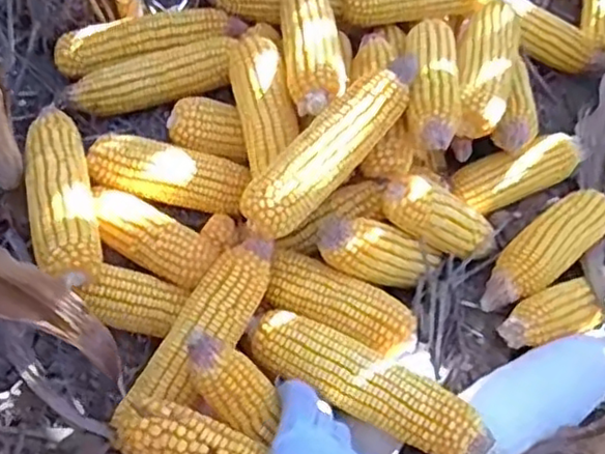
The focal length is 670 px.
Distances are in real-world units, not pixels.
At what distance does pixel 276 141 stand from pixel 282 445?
27.0 centimetres

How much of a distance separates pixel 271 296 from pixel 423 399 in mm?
160

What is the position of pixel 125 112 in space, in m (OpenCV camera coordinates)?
(-0.187, -0.121, 0.707)

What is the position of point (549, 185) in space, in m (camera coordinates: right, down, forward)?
(0.257, -0.044, 0.711)

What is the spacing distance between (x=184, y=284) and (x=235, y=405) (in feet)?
0.416

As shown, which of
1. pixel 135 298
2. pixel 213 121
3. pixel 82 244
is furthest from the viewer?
pixel 213 121

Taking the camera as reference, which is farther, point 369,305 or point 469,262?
point 469,262

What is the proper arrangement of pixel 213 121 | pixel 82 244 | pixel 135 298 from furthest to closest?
pixel 213 121 > pixel 135 298 > pixel 82 244

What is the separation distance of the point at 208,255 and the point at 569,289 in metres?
0.343

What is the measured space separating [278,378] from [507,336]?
221 mm

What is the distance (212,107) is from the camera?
66.3 centimetres

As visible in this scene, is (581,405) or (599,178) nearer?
(581,405)

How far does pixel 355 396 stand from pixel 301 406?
51mm

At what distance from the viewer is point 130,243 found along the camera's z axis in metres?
0.598

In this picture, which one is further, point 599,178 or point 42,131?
point 599,178

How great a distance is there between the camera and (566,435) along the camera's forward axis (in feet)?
1.846

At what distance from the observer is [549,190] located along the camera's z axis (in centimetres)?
72.3

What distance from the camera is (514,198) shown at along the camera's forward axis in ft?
2.315

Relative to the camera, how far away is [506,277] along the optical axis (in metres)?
0.650

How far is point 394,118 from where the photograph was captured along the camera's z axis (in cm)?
60.7

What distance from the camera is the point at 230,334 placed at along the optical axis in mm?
561

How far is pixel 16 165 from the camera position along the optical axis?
0.586 m

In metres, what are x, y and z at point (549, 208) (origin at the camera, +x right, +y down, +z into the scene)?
(0.248, -0.018, 0.686)
